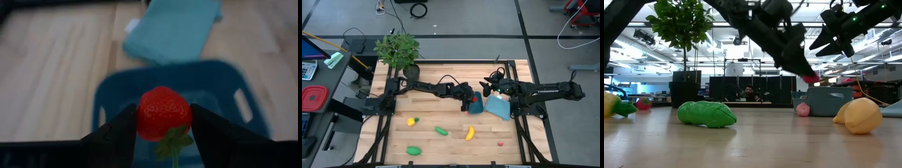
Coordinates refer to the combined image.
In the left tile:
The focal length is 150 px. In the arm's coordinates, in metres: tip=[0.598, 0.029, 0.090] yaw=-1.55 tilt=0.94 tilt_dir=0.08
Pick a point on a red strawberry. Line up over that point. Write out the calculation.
Red strawberry: pixel (163, 113)
Spot straight below the gripper: (164, 112)
Error right in the image ≈ 0.000 m
Error up in the image ≈ -0.008 m
Image right, in the arm's axes = (cos(yaw), sin(yaw)) = (cos(-1.55), sin(-1.55)) = (0.021, -1.000)
Image up, in the arm's axes = (-sin(yaw), cos(yaw)) = (1.000, 0.021)
Move = error right × image right + error up × image up = 0.000 × (0.021, -1.000) + (-0.008) × (1.000, 0.021) = (-0.008, 0.000) m
Goal = tip + move = (0.598, 0.029) + (-0.008, 0.000) = (0.590, 0.029) m
Distance to move = √((-0.008)² + 0.000²) = 0.008 m
Lined up before moving (within 0.02 m)? 0.008 < 0.02, so yes
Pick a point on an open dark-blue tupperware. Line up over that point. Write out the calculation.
Open dark-blue tupperware: pixel (210, 84)
Spot straight below the gripper: (164, 112)
Error right in the image ≈ 0.063 m
Error up in the image ≈ 0.067 m
Image right, in the arm's axes = (cos(yaw), sin(yaw)) = (cos(-1.55), sin(-1.55)) = (0.021, -1.000)
Image up, in the arm's axes = (-sin(yaw), cos(yaw)) = (1.000, 0.021)
Move = error right × image right + error up × image up = 0.063 × (0.021, -1.000) + 0.067 × (1.000, 0.021) = (0.068, -0.062) m
Goal = tip + move = (0.598, 0.029) + (0.068, -0.062) = (0.666, -0.033) m
Distance to move = √(0.068² + (-0.062)²) = 0.092 m
Lined up before moving (within 0.02 m)? 0.092 ≥ 0.02, so no
